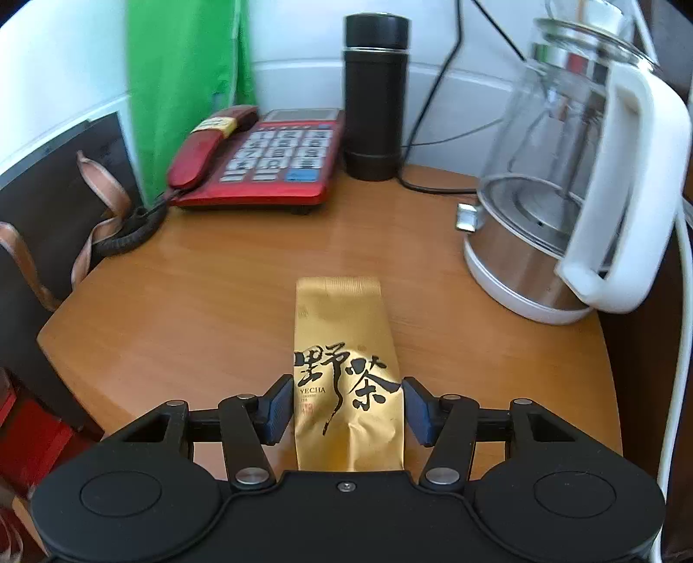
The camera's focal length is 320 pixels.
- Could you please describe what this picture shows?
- A black gripper is at a small gold packet on a wooden surface, with a red telephone, a black flask and a glass kettle with a white handle behind it.
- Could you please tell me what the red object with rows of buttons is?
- It is a telephone with a corded handset.
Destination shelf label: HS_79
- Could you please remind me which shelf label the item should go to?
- HS_79
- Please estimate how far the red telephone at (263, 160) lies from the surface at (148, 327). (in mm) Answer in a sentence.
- I get 196 mm.
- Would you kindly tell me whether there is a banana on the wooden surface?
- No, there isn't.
